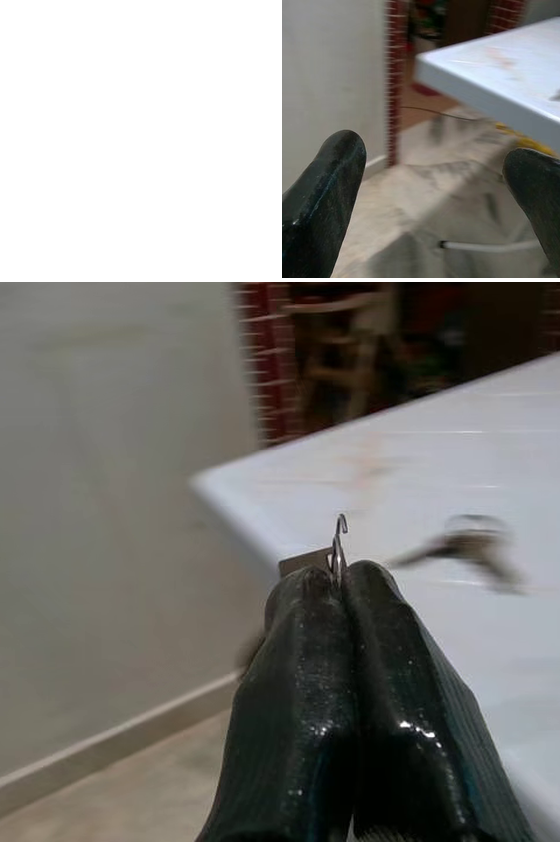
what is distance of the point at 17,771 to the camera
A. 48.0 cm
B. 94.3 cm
B.
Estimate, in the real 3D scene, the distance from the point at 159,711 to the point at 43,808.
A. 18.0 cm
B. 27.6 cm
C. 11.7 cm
B.
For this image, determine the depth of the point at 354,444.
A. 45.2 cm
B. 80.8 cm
A.
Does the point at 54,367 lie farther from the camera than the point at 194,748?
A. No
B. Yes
A.
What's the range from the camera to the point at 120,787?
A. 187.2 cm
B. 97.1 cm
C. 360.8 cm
B.
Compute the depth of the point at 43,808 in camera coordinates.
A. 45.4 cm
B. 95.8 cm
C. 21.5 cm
B.
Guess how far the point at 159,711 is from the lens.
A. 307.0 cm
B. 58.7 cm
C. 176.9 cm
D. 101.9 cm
D.
